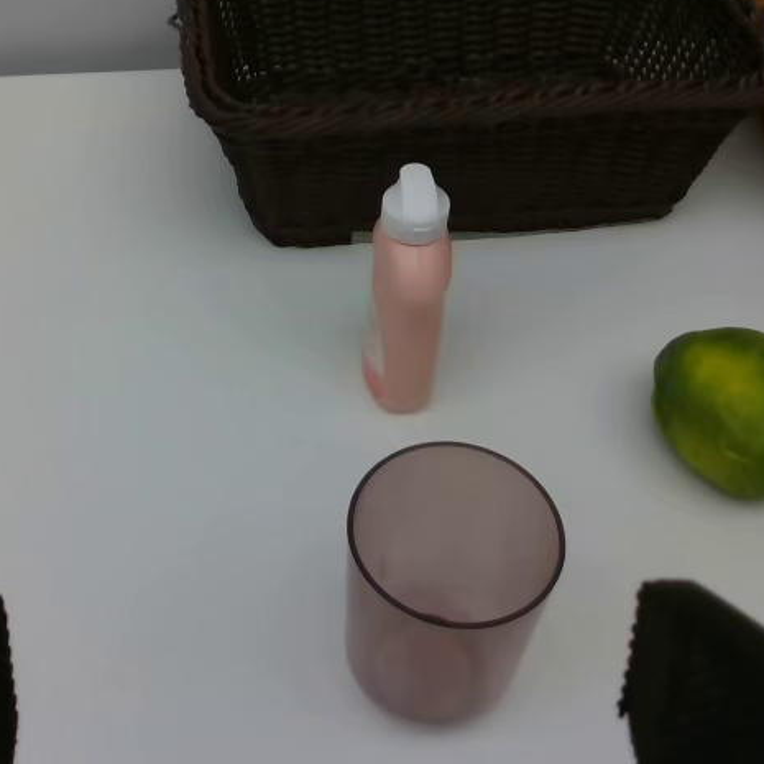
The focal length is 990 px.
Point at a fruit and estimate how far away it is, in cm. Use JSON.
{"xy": [730, 401], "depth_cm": 41.2}
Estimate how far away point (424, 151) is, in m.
0.485
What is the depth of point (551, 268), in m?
0.536
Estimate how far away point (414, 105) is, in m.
0.465
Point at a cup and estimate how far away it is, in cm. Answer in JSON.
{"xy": [455, 533], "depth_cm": 36.9}
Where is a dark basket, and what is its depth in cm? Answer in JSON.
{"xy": [562, 99], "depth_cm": 46.6}
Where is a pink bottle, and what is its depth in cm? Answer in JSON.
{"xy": [411, 239], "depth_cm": 40.7}
